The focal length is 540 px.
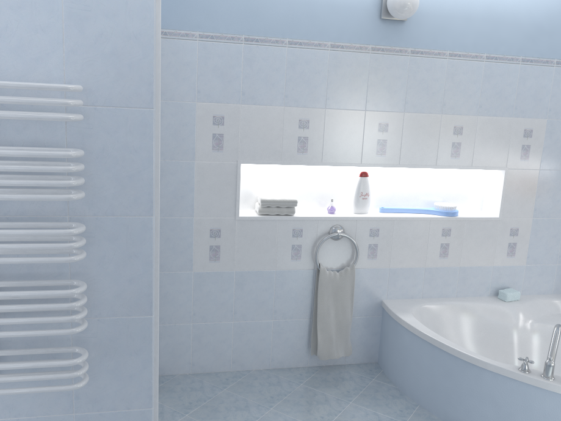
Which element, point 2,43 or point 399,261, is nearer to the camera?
point 2,43

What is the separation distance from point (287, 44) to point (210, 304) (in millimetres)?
1610

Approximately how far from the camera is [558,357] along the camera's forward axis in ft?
11.4

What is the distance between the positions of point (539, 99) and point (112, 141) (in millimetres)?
2922

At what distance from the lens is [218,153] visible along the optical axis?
10.3ft

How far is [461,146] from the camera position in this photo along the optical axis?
136 inches

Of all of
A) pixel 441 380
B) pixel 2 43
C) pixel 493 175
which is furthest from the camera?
pixel 493 175

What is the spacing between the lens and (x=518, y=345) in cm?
351

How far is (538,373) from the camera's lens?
2.68 metres

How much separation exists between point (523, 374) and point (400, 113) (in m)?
1.61

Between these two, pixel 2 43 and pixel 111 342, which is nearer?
pixel 2 43

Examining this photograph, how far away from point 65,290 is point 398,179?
8.30ft

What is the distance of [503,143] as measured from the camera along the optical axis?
352cm

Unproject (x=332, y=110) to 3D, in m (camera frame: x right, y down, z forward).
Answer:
(0.31, -0.59, 3.23)

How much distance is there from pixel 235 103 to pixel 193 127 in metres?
0.28

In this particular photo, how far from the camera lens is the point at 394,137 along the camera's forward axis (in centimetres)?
335

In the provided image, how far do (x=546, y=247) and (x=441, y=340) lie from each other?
130 cm

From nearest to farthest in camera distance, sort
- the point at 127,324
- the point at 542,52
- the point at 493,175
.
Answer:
the point at 127,324, the point at 542,52, the point at 493,175

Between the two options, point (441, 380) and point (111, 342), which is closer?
point (111, 342)

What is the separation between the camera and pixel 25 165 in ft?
4.82

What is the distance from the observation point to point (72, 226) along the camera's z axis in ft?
5.28

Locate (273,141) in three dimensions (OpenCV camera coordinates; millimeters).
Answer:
(-43, -407, 3189)

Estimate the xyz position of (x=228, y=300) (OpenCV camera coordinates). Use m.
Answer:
(-0.32, 0.56, 3.34)
